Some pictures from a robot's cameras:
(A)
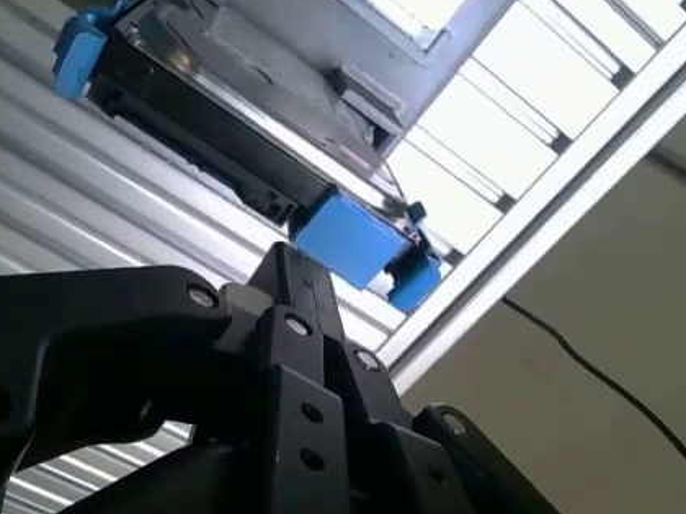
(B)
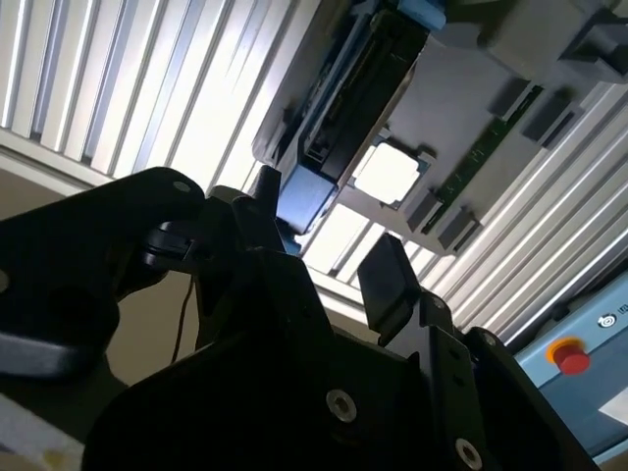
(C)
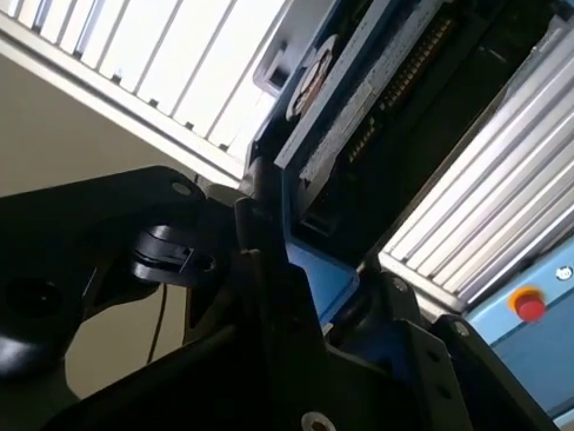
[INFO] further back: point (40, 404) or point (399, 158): Point (399, 158).
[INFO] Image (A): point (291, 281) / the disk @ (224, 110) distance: 0.050 m.
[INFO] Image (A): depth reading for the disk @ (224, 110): 0.159 m.
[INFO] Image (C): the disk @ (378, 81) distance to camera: 0.122 m.
